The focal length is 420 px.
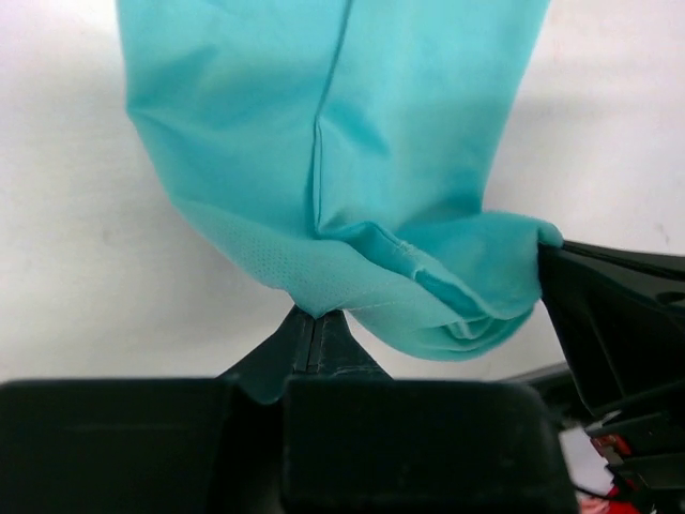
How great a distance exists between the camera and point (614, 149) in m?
0.29

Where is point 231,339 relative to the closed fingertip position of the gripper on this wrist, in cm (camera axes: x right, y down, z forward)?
(-6.1, 3.4, 12.1)

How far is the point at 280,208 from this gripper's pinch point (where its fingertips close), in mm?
86

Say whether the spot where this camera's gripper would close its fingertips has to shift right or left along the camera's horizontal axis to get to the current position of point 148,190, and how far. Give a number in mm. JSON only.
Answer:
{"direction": "left", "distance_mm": 87}

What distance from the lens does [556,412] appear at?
0.43 m

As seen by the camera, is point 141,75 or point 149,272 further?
point 149,272

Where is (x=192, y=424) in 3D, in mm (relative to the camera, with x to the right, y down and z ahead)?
(-11, 13, 33)

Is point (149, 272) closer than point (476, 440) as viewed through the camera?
No

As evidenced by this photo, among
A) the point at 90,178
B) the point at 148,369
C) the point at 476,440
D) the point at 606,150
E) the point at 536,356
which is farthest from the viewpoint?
the point at 536,356

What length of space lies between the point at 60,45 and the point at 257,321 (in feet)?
0.57

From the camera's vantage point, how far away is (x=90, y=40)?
0.17 m

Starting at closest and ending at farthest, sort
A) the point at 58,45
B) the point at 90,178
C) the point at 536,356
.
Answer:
the point at 58,45 < the point at 90,178 < the point at 536,356

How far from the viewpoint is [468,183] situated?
0.860 ft

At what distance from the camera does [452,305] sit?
0.18 m

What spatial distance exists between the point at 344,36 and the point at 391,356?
0.22 metres

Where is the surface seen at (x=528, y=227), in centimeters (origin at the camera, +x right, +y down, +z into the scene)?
(9.2, -1.6, 19.9)

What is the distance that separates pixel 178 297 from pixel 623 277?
21.8 cm

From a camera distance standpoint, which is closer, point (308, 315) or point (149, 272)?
point (308, 315)

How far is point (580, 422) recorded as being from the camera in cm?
45.7

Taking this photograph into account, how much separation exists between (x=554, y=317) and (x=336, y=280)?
120 millimetres

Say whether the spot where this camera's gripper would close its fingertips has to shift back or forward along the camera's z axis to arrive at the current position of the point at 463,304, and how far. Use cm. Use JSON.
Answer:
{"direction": "forward", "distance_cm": 3.3}

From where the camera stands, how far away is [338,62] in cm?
20.1

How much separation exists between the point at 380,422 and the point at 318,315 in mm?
91

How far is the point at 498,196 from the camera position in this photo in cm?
27.9

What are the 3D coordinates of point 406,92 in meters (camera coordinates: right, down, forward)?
(0.038, -0.089, 0.222)

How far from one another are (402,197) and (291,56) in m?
0.10

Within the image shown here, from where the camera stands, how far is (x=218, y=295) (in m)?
0.25
